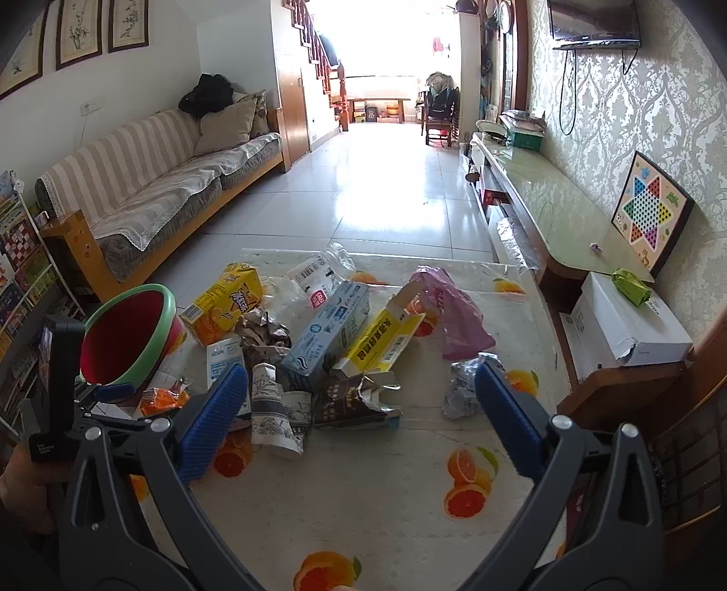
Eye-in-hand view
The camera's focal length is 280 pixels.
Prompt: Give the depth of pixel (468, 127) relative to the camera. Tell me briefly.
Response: Looking through the camera, pixel (468, 127) is about 2.56 meters away.

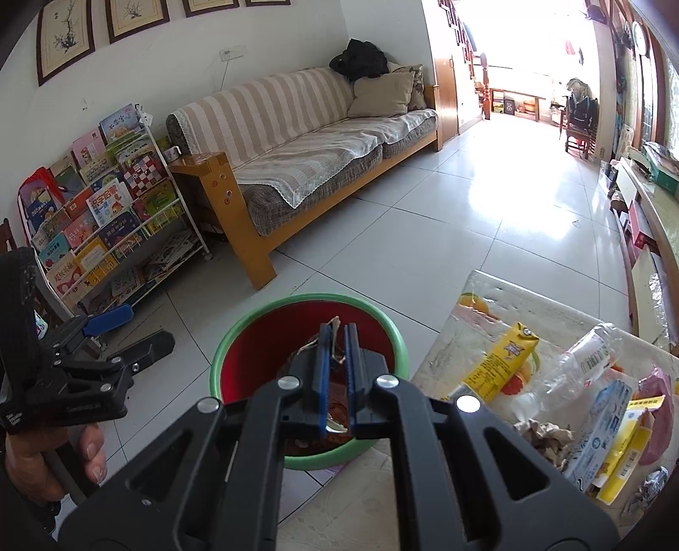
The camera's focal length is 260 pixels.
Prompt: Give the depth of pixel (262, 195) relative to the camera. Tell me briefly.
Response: Looking through the camera, pixel (262, 195) is about 0.93 meters away.

